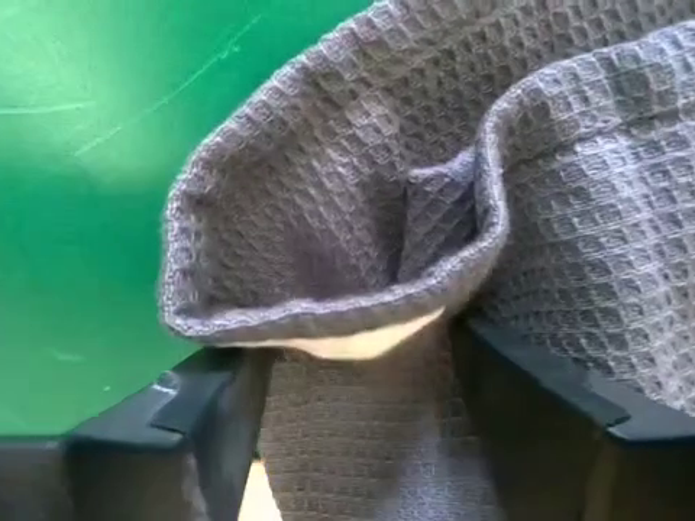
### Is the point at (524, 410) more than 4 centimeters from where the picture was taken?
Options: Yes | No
Yes

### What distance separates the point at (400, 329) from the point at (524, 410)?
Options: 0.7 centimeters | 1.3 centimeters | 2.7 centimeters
2.7 centimeters

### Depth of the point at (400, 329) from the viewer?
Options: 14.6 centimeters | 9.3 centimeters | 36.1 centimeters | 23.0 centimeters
9.3 centimeters

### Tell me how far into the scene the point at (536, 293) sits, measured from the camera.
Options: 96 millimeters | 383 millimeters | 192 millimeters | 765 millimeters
96 millimeters

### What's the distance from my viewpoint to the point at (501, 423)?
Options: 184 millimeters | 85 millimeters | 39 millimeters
85 millimeters

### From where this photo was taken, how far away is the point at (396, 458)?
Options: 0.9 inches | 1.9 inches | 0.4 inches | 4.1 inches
4.1 inches

